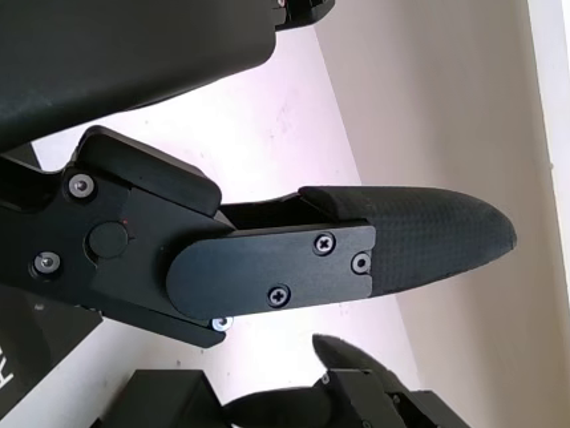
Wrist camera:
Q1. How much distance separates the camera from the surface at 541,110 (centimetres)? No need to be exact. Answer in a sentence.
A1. The surface at 541,110 sits about 40 centimeters away.

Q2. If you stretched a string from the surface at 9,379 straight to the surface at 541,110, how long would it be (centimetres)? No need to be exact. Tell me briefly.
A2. approx 40 centimeters

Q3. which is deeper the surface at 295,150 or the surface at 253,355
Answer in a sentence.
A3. The surface at 295,150 is further away.

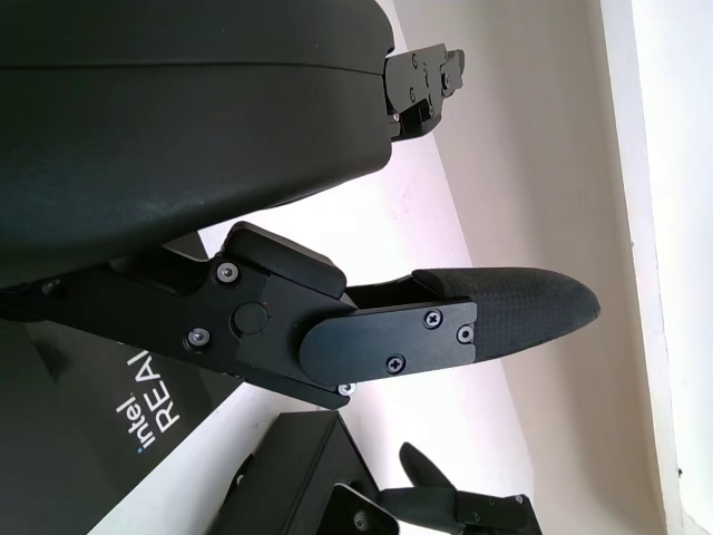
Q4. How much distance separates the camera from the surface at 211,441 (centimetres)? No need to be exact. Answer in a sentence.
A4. The surface at 211,441 sits about 14 centimeters away.

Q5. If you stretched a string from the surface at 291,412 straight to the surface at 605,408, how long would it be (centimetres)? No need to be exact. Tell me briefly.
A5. approx 48 centimeters

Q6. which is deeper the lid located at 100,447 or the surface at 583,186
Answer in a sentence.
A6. The surface at 583,186 is further away.

